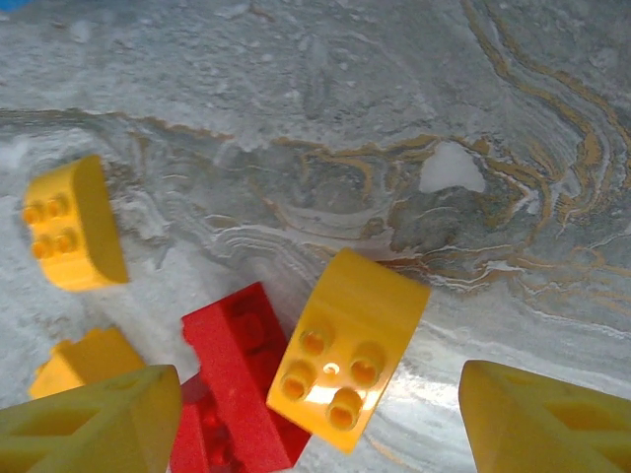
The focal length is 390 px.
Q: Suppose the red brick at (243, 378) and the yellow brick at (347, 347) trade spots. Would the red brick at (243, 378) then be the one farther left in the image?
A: No.
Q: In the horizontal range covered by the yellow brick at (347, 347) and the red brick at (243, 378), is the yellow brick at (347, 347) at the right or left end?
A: Right.
